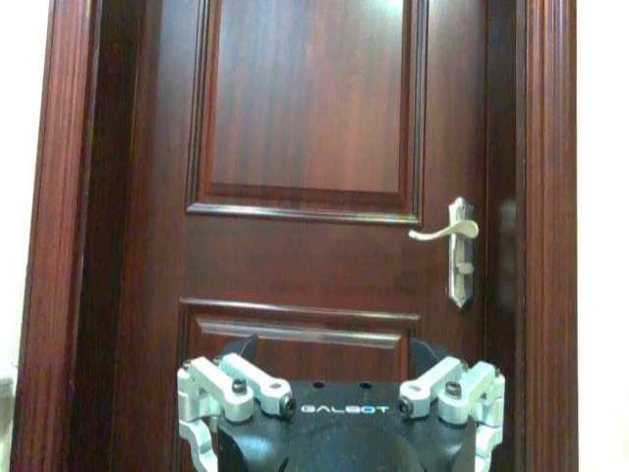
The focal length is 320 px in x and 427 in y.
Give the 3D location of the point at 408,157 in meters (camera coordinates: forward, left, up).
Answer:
(0.604, -0.165, 0.115)

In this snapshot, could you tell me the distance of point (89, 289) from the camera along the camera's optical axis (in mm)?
531

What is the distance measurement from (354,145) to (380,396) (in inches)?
20.00

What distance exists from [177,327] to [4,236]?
30.2cm

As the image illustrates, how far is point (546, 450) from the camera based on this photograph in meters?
0.46

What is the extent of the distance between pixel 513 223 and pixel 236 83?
0.53 meters

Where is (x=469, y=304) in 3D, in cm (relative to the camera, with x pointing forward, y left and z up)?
(58.0, -26.9, -8.8)

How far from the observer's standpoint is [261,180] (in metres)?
0.61

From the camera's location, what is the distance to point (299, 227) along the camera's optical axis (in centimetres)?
60.2

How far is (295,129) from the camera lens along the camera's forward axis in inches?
24.17

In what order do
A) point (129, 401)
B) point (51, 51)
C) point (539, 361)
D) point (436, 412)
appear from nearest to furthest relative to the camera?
point (436, 412)
point (539, 361)
point (51, 51)
point (129, 401)

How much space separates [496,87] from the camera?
0.57 m

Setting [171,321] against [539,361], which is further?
[171,321]

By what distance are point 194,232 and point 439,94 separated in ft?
1.66

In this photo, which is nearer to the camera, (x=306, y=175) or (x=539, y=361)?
(x=539, y=361)

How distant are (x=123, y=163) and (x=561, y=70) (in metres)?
0.74

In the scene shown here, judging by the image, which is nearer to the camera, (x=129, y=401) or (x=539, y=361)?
(x=539, y=361)

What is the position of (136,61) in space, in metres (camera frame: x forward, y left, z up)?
(0.615, 0.357, 0.258)

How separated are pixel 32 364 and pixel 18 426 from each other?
0.237 feet

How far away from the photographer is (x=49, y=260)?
0.51 m

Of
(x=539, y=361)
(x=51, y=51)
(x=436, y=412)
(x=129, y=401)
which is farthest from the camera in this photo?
(x=129, y=401)

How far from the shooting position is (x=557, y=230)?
47.3 cm

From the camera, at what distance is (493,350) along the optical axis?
0.54m
